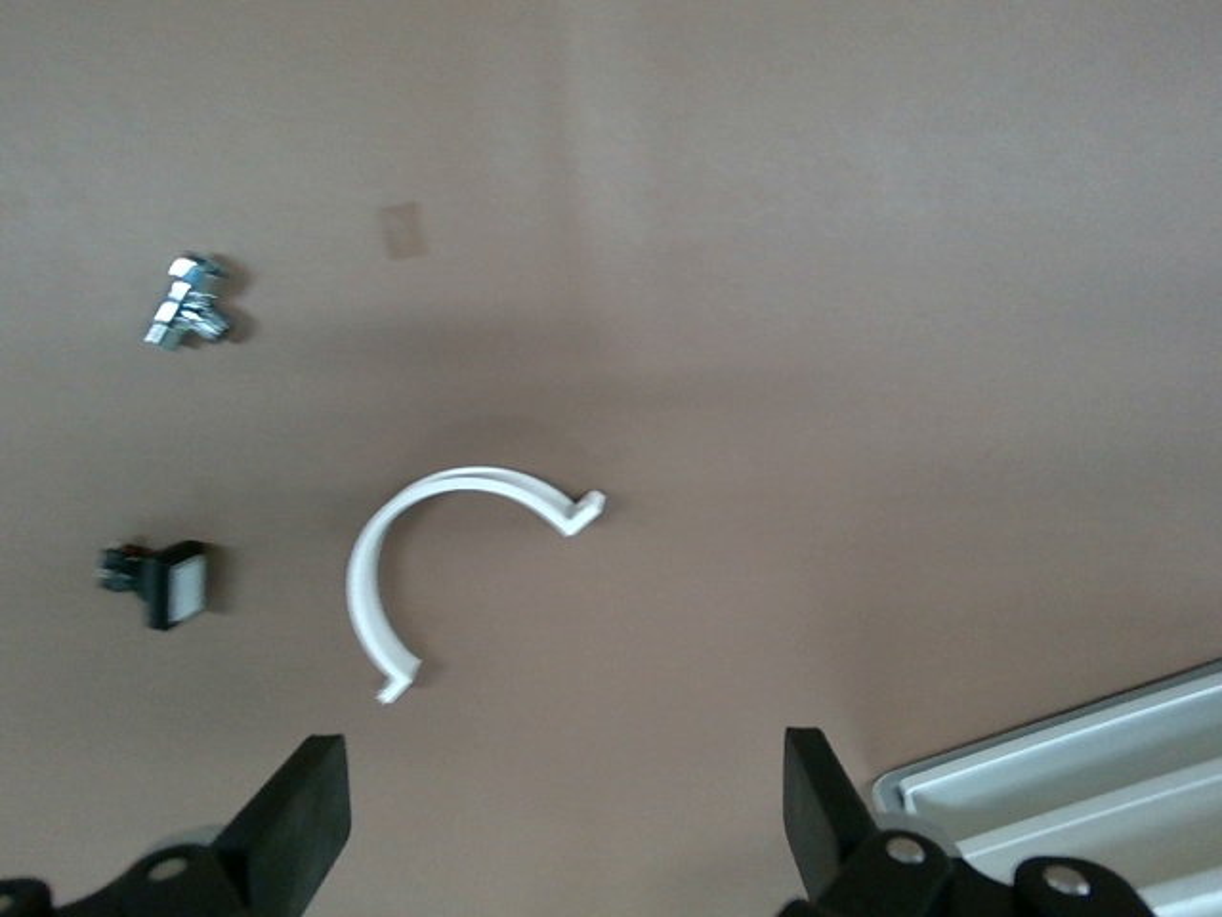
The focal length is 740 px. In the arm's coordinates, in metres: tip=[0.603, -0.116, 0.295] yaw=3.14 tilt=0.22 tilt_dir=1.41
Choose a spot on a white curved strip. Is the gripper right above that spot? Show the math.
White curved strip: pixel (537, 495)
Going straight down, the gripper lands at: (615, 422)
Offset right in the image ≈ -0.048 m
Offset up in the image ≈ -0.041 m
Image right, in the arm's axes = (cos(yaw), sin(yaw)) = (cos(3.14), sin(3.14)) = (-1.000, 0.002)
Image up, in the arm's axes = (-sin(yaw), cos(yaw)) = (-0.002, -1.000)
Move = offset right × image right + offset up × image up = -0.048 × (-1.000, 0.002) + (-0.041) × (-0.002, -1.000) = (0.048, 0.041) m
Goal = tip + move = (0.603, -0.116) + (0.048, 0.041) = (0.651, -0.075) m
Length of the move = √(0.048² + 0.041²) = 0.063 m
Lined up (within 0.02 m)? 0.063 ≥ 0.02, so no
